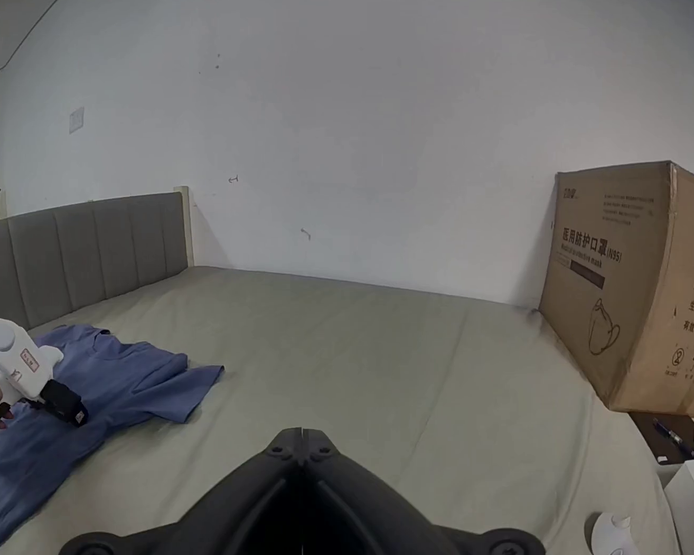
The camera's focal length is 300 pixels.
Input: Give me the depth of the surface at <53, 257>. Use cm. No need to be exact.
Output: 62 cm
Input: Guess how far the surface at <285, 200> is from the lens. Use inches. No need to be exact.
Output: 45 in
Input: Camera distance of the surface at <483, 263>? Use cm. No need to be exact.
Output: 103 cm
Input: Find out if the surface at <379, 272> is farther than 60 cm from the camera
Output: Yes
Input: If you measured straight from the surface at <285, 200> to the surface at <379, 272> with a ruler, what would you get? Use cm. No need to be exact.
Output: 46 cm
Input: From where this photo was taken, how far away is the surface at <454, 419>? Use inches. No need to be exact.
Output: 17 in
